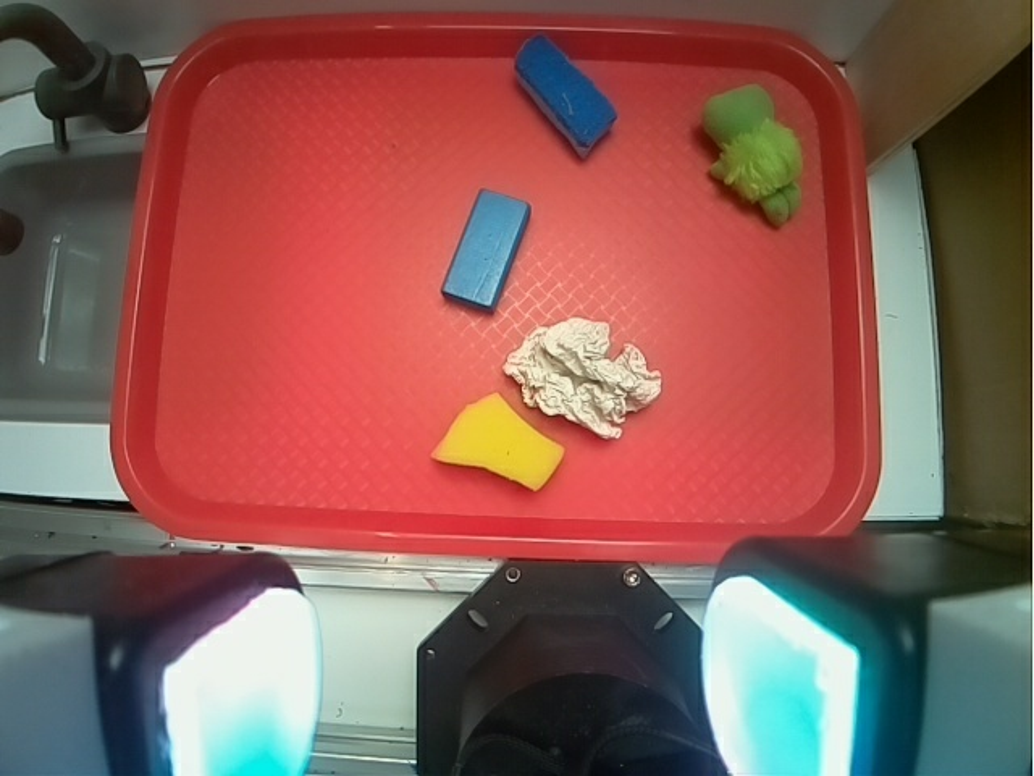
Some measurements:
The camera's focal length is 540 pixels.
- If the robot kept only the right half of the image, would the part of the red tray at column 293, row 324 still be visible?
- No
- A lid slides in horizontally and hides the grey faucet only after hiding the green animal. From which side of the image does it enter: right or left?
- Right
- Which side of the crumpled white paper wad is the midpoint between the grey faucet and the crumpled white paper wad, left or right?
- Left
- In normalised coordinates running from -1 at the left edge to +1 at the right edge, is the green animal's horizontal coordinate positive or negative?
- Positive
